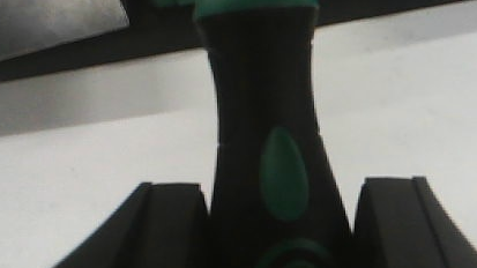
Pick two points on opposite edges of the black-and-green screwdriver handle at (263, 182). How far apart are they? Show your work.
Actual span ≈ 2.3 cm
Opposite edges: (214, 186), (333, 177)
Span in pixels = √((333 - 214)² + (186 - 177)²) = 119 px
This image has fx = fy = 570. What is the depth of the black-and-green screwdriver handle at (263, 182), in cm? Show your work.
Depth = focal length × actual span / span in pixels = 570 × 2.3 / 119 = 11.0 cm
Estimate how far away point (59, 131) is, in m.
0.596
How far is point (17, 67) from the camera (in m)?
0.660
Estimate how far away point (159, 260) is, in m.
0.089
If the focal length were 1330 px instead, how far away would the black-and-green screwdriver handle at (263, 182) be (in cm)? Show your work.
Depth = focal length × actual span / span in pixels = 1330 × 2.3 / 119 = 25.7 cm
